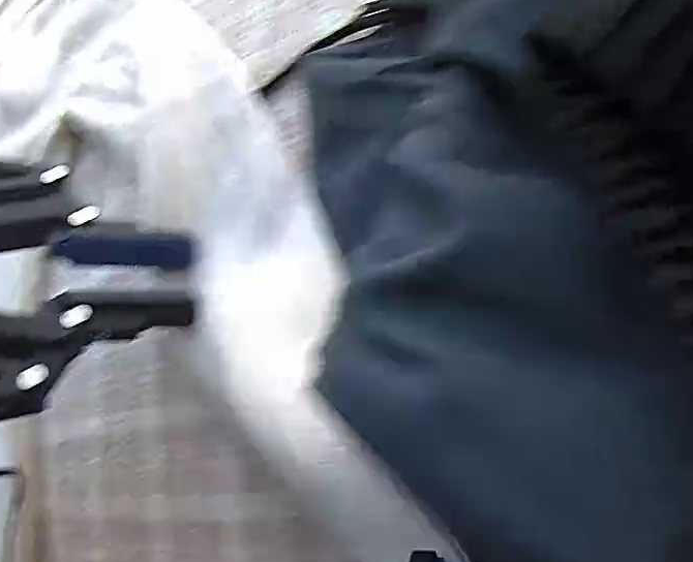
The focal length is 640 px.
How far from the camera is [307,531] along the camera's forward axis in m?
0.199

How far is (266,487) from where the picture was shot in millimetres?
214

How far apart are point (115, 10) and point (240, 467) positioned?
0.339 metres

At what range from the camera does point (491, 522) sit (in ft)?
0.294

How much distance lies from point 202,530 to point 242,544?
23 mm

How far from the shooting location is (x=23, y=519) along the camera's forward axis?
32.2cm

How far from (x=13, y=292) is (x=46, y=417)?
111mm

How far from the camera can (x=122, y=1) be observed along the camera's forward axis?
399 mm

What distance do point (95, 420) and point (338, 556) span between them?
6.30 inches

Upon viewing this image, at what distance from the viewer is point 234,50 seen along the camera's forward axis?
0.307 metres

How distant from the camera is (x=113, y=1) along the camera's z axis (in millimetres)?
410

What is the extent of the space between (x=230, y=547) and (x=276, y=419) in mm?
72

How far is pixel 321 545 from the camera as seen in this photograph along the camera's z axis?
194 mm

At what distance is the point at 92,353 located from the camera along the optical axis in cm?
30.4

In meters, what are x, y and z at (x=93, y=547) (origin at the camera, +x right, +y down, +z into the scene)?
(-0.129, 0.121, 0.275)

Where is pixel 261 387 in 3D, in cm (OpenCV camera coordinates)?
(-2.6, 3.1, 18.9)

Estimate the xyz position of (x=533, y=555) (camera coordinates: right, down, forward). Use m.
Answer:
(0.027, 0.040, 0.084)
